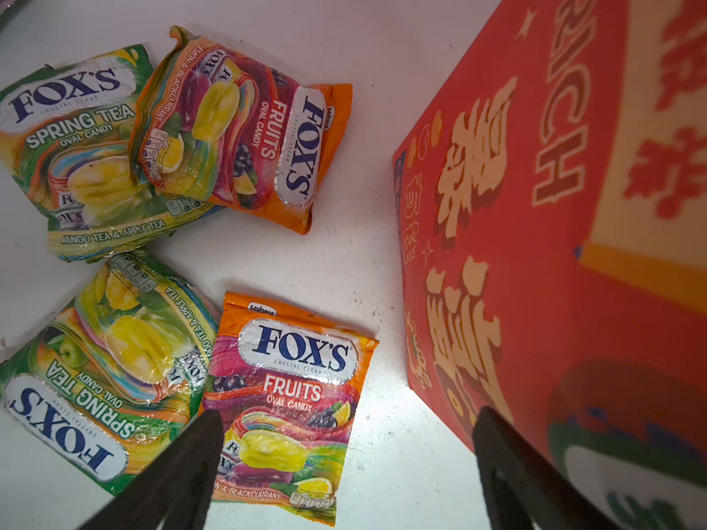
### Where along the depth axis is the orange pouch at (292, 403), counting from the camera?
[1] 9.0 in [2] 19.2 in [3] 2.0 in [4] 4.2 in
1

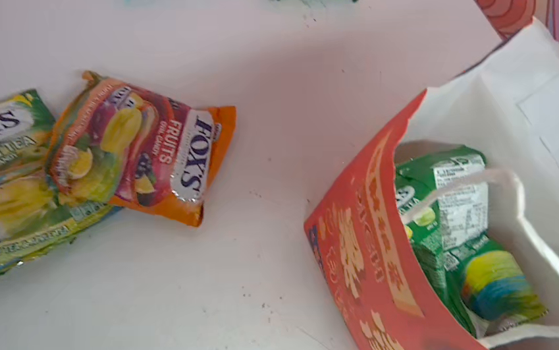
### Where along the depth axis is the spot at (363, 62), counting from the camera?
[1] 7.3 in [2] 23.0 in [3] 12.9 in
2

